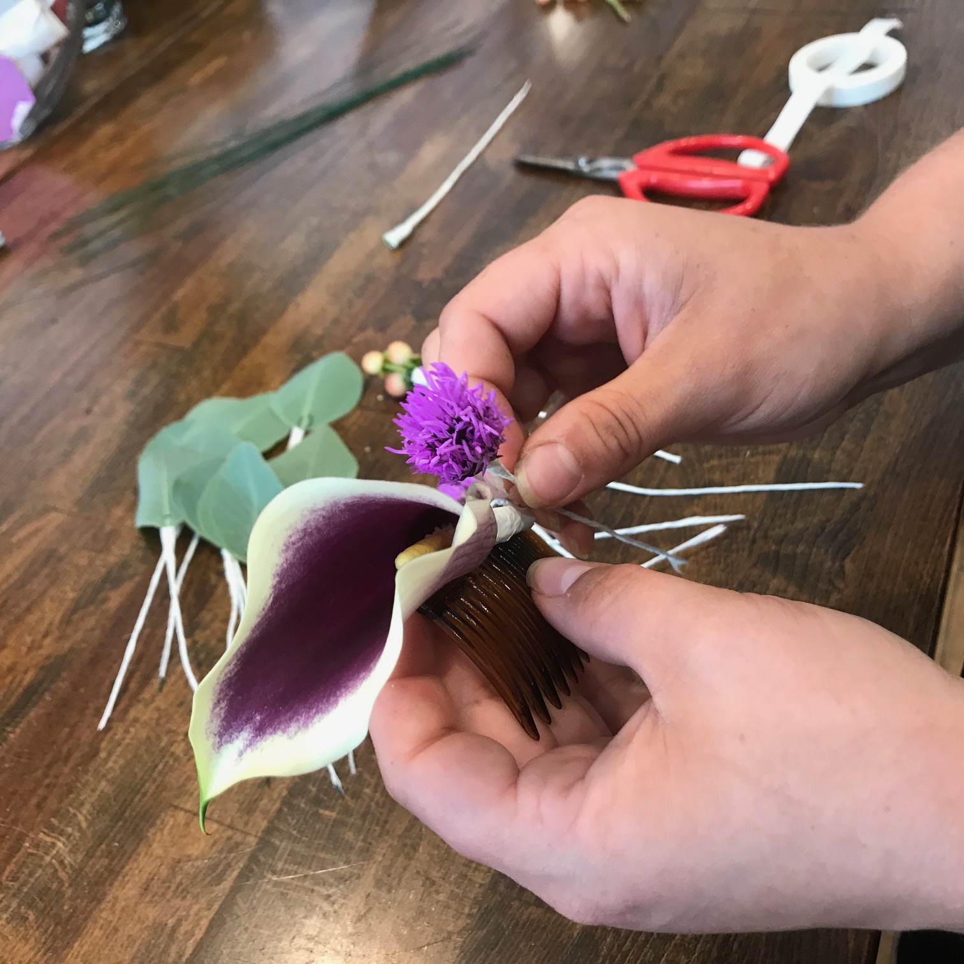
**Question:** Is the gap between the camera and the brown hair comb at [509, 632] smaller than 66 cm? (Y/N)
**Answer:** Y

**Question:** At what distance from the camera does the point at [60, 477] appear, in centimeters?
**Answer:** 47.9 cm

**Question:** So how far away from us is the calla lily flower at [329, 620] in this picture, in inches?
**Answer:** 12.6 in

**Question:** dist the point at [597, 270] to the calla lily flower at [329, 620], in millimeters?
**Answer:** 148 mm

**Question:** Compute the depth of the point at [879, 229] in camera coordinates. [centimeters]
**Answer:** 38.1 cm

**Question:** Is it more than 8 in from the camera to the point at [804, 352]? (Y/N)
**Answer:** Y

